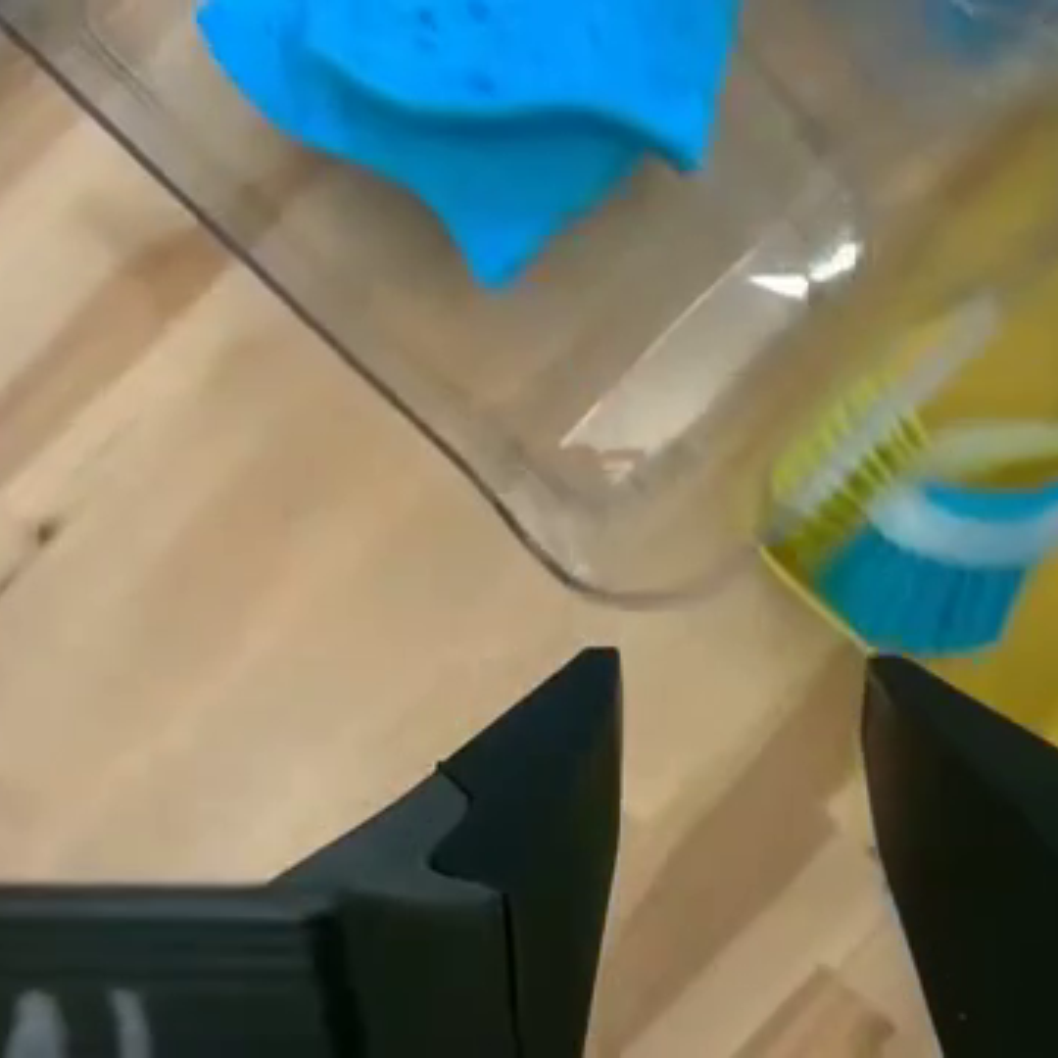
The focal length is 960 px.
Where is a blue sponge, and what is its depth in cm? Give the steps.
Location: (506, 177)
Endpoints: (228, 73), (575, 219)
Span in the image = sqrt((575 - 228)**2 + (219 - 73)**2) = 376 px
Actual span ~ 10.3 cm
Depth = focal length * actual span / span in the image = 960 * 10.3 / 376 = 26.3 cm
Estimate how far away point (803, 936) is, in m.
0.350
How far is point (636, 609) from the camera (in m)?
0.325
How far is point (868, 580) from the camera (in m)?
0.278
